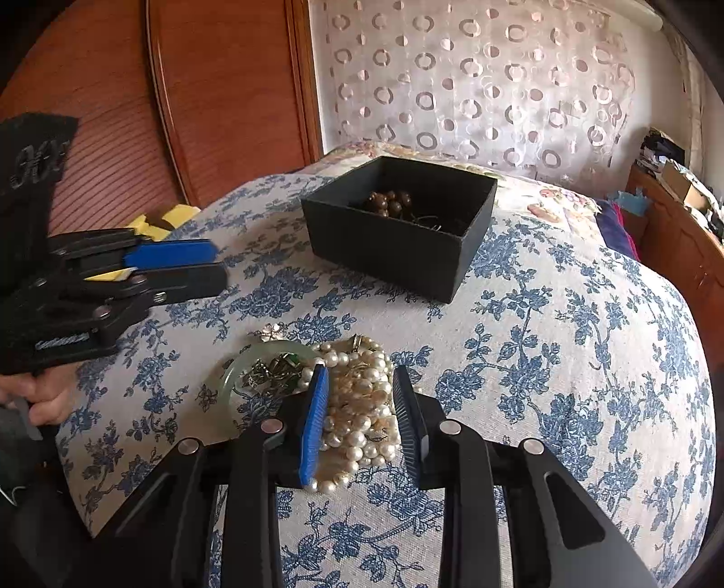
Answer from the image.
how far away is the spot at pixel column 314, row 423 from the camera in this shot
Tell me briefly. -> 8.1cm or so.
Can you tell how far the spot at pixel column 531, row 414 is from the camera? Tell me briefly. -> Somewhere near 12.8cm.
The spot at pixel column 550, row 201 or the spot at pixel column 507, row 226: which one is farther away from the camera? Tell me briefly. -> The spot at pixel column 550, row 201, by depth.
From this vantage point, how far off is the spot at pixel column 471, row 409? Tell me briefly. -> 13.6cm or so.
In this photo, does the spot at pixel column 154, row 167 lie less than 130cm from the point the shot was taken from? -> Yep
